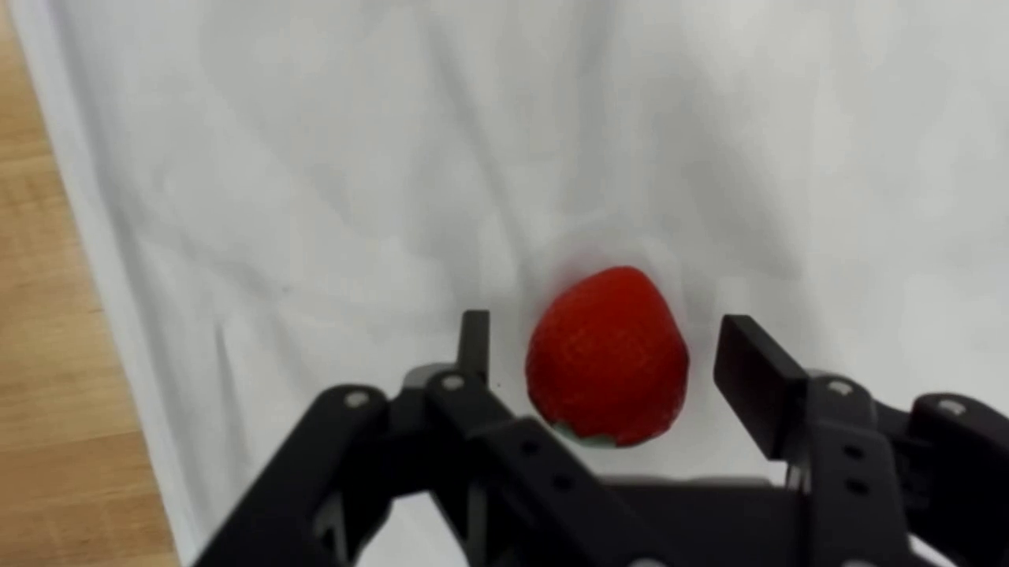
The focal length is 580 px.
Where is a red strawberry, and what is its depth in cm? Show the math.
Position in the image: (608, 361)
Endpoints: (571, 288), (639, 442)
Span in pixels = √((639 − 571)² + (442 − 288)²) = 168 px
Real span ≈ 4.5 cm
Depth = focal length × real span ÷ span in pixels = 580 × 4.5 ÷ 168 = 15.5 cm
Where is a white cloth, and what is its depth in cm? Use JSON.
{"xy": [359, 166], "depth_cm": 17.2}
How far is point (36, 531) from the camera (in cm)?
22.2
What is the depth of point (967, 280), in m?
0.173
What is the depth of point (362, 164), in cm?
17.1
